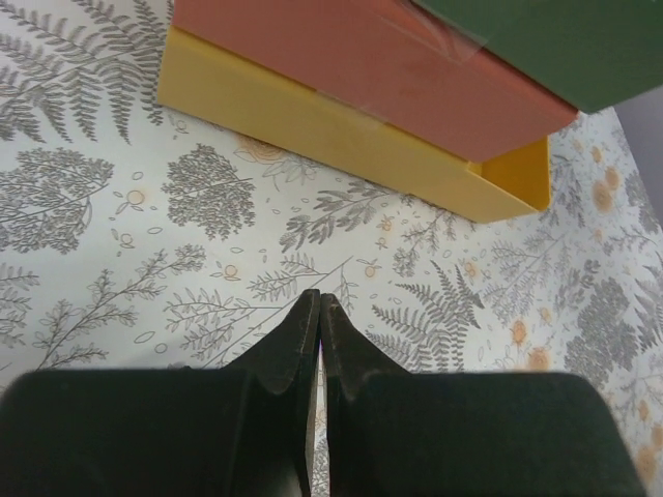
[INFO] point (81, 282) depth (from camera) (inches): 8.8
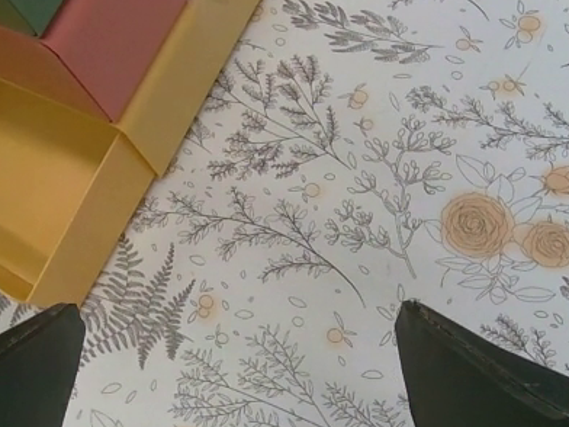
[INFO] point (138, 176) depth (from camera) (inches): 13.4
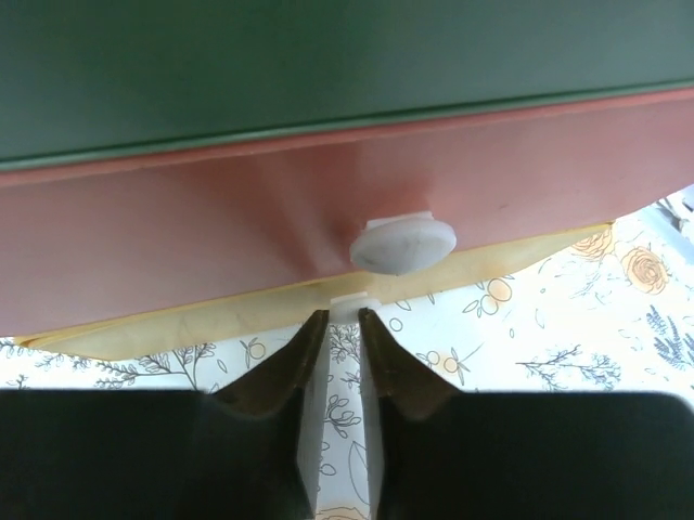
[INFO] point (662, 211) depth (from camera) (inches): 10.0
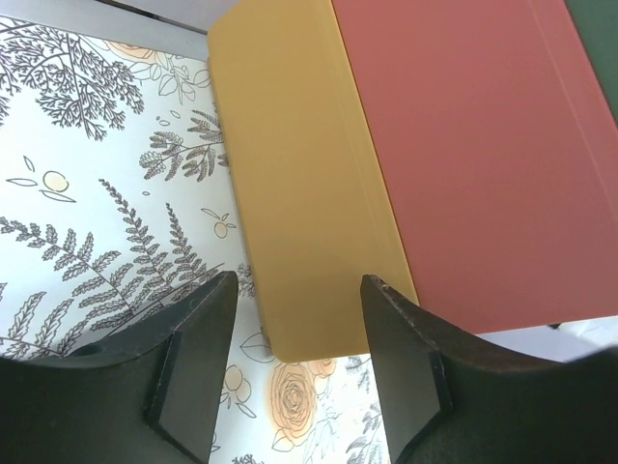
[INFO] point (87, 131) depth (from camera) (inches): 5.3
